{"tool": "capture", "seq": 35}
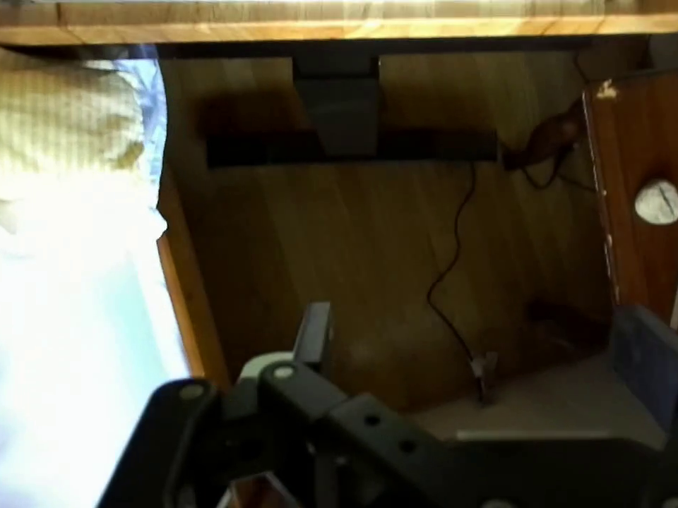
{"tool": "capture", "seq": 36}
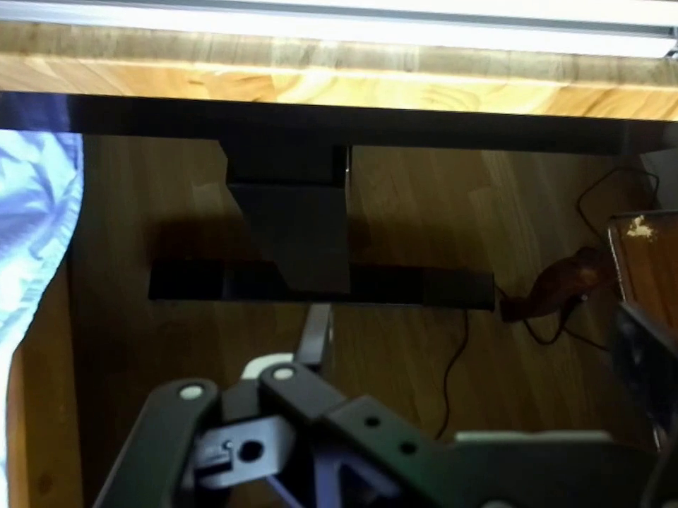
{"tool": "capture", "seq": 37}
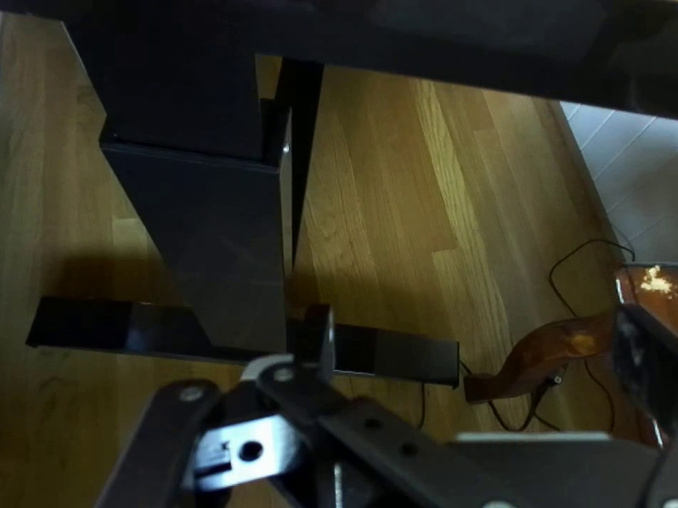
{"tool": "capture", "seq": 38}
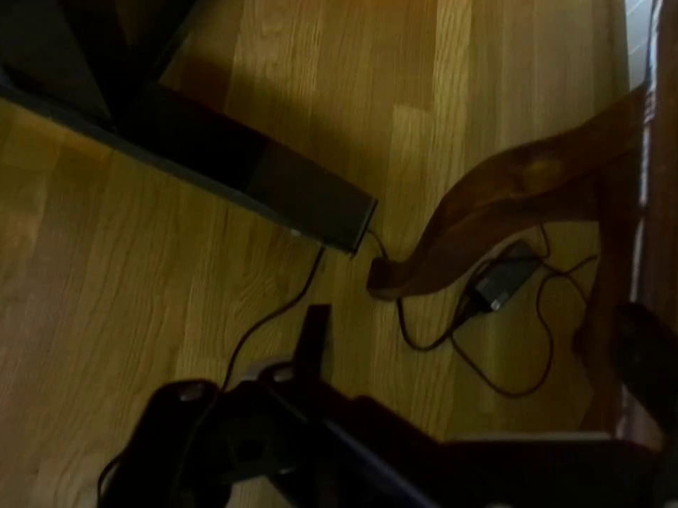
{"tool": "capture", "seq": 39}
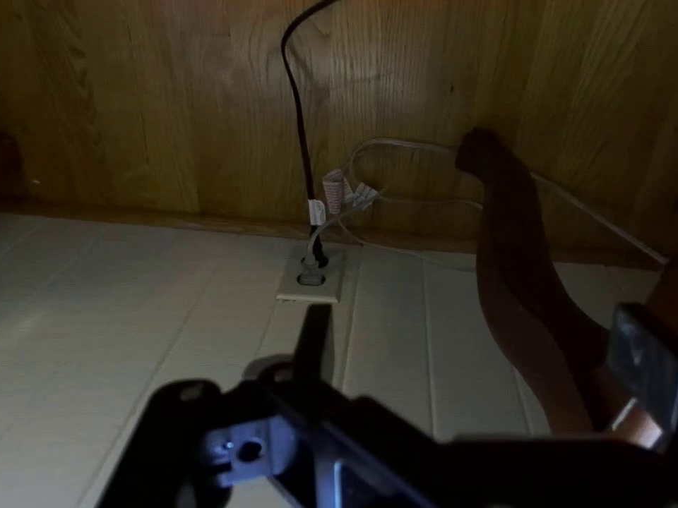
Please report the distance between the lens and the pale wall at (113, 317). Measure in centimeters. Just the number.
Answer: 53.4
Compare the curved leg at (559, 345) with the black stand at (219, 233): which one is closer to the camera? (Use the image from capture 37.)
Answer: black stand
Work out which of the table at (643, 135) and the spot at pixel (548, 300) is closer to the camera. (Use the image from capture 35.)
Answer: table at (643, 135)
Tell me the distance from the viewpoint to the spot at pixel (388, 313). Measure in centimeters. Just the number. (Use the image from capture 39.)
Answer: 55.5
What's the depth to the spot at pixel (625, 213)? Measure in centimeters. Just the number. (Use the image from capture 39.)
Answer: 63.0
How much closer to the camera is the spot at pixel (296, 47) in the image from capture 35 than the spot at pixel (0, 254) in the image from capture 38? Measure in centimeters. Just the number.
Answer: 12.0
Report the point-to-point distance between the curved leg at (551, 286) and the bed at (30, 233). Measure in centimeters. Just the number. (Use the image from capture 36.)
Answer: 65.4
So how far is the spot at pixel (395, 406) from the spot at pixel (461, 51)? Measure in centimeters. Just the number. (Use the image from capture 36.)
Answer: 86.9
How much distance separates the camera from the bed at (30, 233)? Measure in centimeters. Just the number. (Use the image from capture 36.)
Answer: 53.4
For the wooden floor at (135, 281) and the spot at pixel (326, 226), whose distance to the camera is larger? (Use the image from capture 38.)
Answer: wooden floor at (135, 281)
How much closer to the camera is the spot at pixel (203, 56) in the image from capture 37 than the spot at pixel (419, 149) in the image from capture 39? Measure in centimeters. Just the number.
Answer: 38.1
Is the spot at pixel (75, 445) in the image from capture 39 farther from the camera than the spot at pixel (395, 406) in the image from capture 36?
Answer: No.
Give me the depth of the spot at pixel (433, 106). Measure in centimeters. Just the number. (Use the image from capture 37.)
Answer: 115.1
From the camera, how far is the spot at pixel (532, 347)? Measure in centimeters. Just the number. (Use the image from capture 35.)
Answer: 124.2
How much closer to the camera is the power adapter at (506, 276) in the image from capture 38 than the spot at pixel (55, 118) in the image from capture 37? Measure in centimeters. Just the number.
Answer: 36.6
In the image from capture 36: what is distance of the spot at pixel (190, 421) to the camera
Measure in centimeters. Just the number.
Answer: 10.0
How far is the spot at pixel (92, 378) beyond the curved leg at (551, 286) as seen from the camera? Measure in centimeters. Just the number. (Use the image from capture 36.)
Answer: 30.6
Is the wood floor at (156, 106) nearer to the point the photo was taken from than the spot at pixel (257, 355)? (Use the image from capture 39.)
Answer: No.
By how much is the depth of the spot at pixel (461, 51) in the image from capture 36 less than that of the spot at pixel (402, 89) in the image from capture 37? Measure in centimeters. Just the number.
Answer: 90.7
